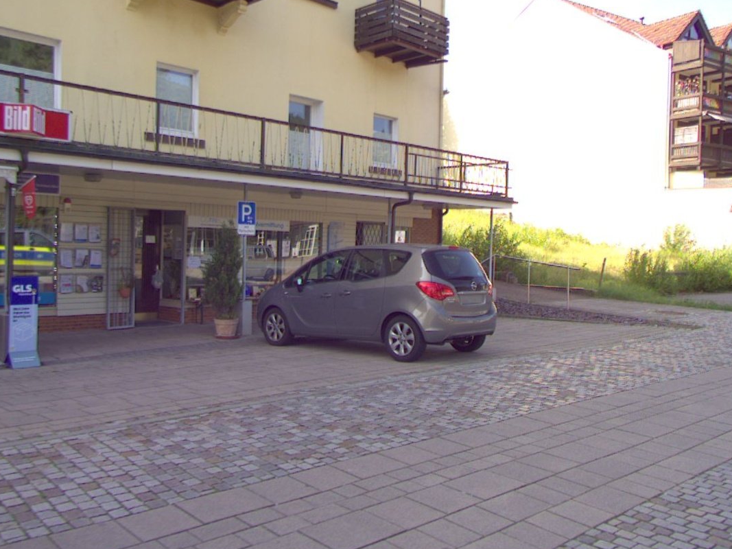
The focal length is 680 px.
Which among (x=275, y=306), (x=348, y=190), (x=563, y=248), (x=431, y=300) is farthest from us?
(x=563, y=248)

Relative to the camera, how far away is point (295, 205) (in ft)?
49.2

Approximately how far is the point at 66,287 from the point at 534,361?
8.03 metres

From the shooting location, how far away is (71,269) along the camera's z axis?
11.9 m

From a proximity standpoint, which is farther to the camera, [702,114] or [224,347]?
[702,114]

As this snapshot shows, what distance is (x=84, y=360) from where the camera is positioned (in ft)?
31.9

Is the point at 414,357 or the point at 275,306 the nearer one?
the point at 414,357

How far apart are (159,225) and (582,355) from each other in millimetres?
8631

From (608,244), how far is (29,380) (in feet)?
116

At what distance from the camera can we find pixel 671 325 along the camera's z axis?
46.9 feet

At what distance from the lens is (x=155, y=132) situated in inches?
511

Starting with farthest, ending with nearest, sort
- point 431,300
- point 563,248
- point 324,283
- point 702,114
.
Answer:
point 702,114, point 563,248, point 324,283, point 431,300

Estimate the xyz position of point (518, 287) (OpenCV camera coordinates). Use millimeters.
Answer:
(4655, 372, 21298)

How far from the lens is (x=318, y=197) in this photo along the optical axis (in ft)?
50.7

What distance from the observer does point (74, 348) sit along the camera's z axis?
34.1ft

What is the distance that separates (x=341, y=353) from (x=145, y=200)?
17.9 ft

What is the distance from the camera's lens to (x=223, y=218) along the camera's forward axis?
14.3 meters

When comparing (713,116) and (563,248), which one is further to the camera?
(713,116)

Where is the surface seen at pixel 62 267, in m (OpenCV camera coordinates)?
(-5.41, -0.12, 11.79)

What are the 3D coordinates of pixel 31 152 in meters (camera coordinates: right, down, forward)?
(-4.61, -1.61, 9.08)

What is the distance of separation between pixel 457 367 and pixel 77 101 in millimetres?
8226

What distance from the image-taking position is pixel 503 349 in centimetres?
1051

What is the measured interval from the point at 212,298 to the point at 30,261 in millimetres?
3599
